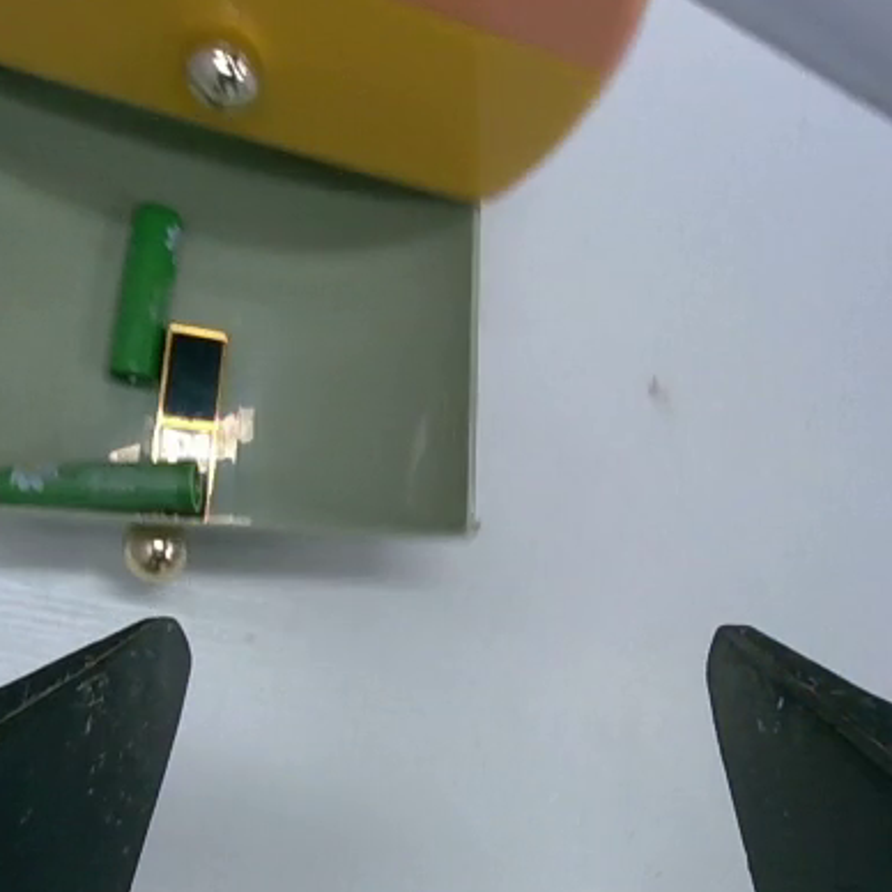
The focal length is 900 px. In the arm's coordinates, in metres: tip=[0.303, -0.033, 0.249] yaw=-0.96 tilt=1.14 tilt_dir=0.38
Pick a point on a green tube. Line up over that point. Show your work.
Green tube: at (145, 302)
Going straight down, the gripper lands at: (203, 687)
Offset right in the image ≈ -0.037 m
Offset up in the image ≈ 0.143 m
Image right, in the arm's axes = (cos(yaw), sin(yaw)) = (cos(-0.96), sin(-0.96)) = (0.574, -0.819)
Image up, in the arm's axes = (-sin(yaw), cos(yaw)) = (0.819, 0.574)
Move = offset right × image right + offset up × image up = -0.037 × (0.574, -0.819) + 0.143 × (0.819, 0.574) = (0.096, 0.112) m
Target = tip + move = (0.303, -0.033) + (0.096, 0.112) = (0.399, 0.079) m
Distance to move = √(0.096² + 0.112²) = 0.148 m
Lined up already (within 0.02 m)? 0.148 ≥ 0.02, so no
